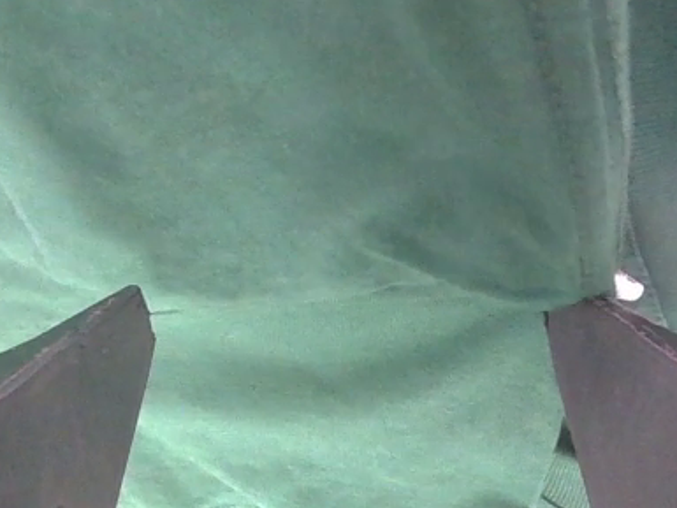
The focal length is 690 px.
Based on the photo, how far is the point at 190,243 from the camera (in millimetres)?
153

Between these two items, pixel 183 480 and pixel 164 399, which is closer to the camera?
pixel 164 399

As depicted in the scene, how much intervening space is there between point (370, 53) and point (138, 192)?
64 millimetres

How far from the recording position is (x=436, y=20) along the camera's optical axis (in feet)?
0.335

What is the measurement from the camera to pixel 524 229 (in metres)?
0.122

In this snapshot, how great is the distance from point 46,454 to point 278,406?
0.086m

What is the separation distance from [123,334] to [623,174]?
0.311ft

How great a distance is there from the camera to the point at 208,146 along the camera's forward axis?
0.133 metres

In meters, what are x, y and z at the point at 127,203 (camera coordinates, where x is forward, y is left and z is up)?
(0.151, 0.046, 0.011)

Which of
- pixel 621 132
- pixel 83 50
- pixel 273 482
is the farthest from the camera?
pixel 273 482

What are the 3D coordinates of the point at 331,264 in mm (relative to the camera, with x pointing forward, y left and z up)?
(140, 1, -2)

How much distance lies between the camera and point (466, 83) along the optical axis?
0.354 ft

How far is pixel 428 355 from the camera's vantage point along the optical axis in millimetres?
152

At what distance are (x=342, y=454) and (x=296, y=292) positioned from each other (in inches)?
2.25

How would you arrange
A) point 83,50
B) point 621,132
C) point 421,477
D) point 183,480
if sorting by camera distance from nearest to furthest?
point 621,132 → point 83,50 → point 421,477 → point 183,480

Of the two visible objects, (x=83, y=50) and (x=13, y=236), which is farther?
(x=13, y=236)

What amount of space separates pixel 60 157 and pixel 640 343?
118 millimetres

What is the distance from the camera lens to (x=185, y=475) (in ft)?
0.794

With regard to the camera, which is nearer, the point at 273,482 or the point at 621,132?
the point at 621,132

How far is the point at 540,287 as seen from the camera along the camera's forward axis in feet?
0.419

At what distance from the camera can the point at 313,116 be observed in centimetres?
12.1

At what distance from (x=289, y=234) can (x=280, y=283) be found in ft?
0.045

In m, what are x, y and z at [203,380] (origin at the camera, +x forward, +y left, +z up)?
(0.191, 0.037, -0.034)
